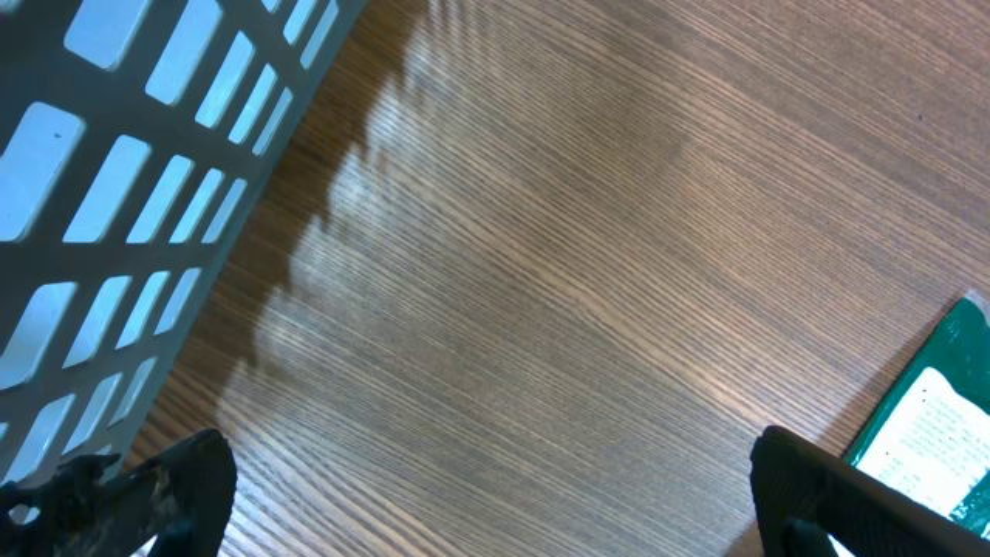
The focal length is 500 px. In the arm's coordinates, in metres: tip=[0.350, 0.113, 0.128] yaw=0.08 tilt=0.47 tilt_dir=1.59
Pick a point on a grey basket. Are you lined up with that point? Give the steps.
Grey basket: at (160, 87)
Going straight down, the gripper lands at: (483, 356)
Offset right in the image ≈ -0.088 m
Offset up in the image ≈ 0.084 m
Image right, in the arm's axes = (cos(yaw), sin(yaw)) = (cos(0.08), sin(0.08)) = (0.997, 0.080)
Image up, in the arm's axes = (-sin(yaw), cos(yaw)) = (-0.080, 0.997)
Move = offset right × image right + offset up × image up = -0.088 × (0.997, 0.080) + 0.084 × (-0.080, 0.997) = (-0.094, 0.077) m
Goal = tip + move = (0.350, 0.113) + (-0.094, 0.077) = (0.256, 0.190) m
Length of the move = √((-0.094)² + 0.077²) = 0.122 m
Lined up (within 0.02 m)? 0.122 ≥ 0.02, so no
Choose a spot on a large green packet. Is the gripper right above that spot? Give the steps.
Large green packet: at (919, 447)
Going straight down, the gripper lands at: (483, 356)
Offset right in the image ≈ 0.214 m
Offset up in the image ≈ -0.045 m
Image right, in the arm's axes = (cos(yaw), sin(yaw)) = (cos(0.08), sin(0.08)) = (0.997, 0.080)
Image up, in the arm's axes = (-sin(yaw), cos(yaw)) = (-0.080, 0.997)
Move = offset right × image right + offset up × image up = 0.214 × (0.997, 0.080) + (-0.045) × (-0.080, 0.997) = (0.217, -0.028) m
Goal = tip + move = (0.350, 0.113) + (0.217, -0.028) = (0.567, 0.085) m
Length of the move = √(0.217² + (-0.028)²) = 0.219 m
Lined up (within 0.02 m)? 0.219 ≥ 0.02, so no
